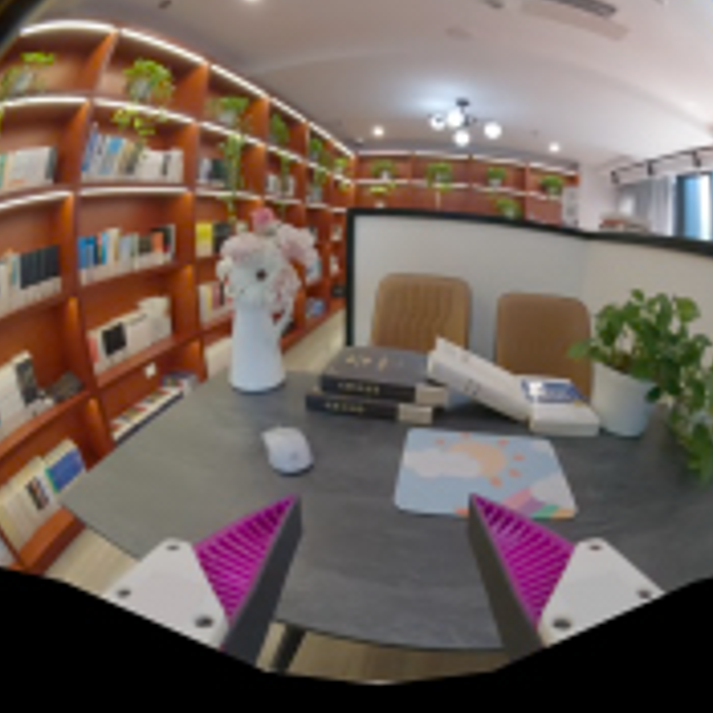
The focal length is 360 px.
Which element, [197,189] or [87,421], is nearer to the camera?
[87,421]

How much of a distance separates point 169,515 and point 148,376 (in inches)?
71.12

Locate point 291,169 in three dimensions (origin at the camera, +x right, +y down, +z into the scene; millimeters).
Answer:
(-641, -1771, 3010)

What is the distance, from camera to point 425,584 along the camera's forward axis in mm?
303

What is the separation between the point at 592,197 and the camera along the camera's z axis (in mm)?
3642

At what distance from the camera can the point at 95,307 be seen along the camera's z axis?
1425 mm

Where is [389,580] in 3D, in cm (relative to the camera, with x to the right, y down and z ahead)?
(3.0, 22.8, 31.0)

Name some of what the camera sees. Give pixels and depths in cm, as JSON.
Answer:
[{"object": "potted plant", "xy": [662, 348], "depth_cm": 40.2}, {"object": "pale blue mouse mat", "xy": [478, 470], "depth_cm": 47.7}, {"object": "grey table", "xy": [364, 552], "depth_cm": 34.9}, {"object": "white box", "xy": [560, 413], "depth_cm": 57.4}, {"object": "white mouse", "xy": [287, 450], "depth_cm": 48.5}]

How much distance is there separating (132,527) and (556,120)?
149.85 inches

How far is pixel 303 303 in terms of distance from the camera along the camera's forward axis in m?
3.507

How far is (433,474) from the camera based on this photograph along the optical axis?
47.5cm

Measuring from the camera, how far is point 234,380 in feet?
2.418

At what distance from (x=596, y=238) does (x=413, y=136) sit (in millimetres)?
3541

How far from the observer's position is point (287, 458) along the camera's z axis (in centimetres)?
48.1

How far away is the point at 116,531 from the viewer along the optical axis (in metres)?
0.329

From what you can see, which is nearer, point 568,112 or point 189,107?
point 189,107

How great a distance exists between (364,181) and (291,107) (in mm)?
2145

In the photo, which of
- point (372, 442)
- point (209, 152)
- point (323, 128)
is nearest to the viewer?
point (372, 442)
